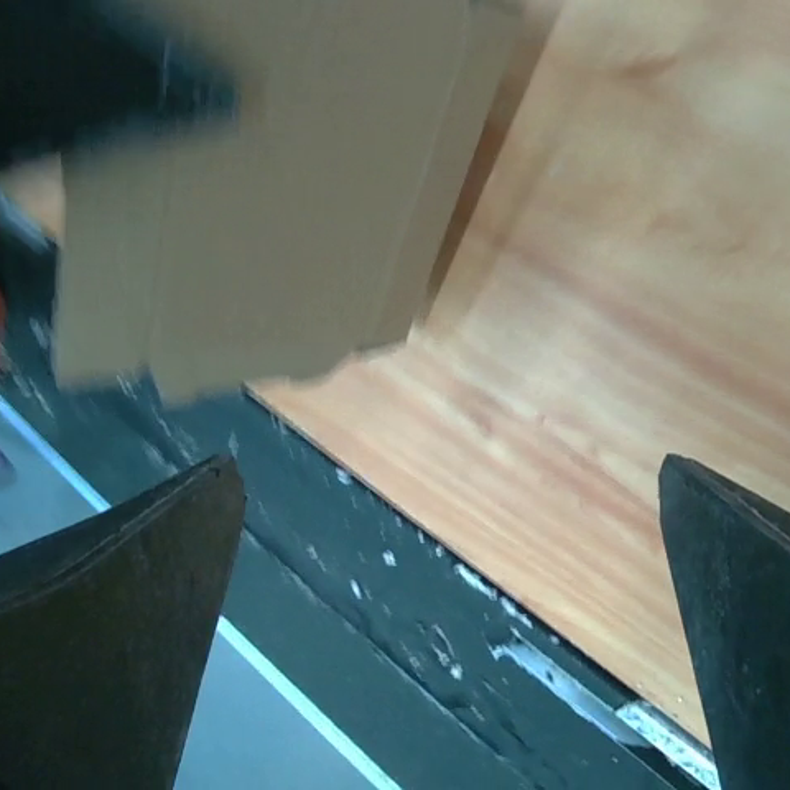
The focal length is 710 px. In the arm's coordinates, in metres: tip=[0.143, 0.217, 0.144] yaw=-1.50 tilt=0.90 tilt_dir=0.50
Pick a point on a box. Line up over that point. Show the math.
Box: at (254, 229)
Spot straight below the gripper: (606, 410)
Error right in the picture ≈ -0.077 m
Error up in the picture ≈ 0.062 m
Picture right, in the arm's axes = (cos(yaw), sin(yaw)) = (cos(-1.50), sin(-1.50)) = (0.071, -0.997)
Picture up, in the arm's axes = (-sin(yaw), cos(yaw)) = (0.997, 0.071)
Move = error right · picture right + error up · picture up = -0.077 · (0.071, -0.997) + 0.062 · (0.997, 0.071) = (0.056, 0.081) m
Target = tip + move = (0.143, 0.217) + (0.056, 0.081) = (0.199, 0.298) m
Length of the move = √(0.056² + 0.081²) = 0.098 m
Lined up before the move (within 0.02 m)? 0.098 ≥ 0.02, so no
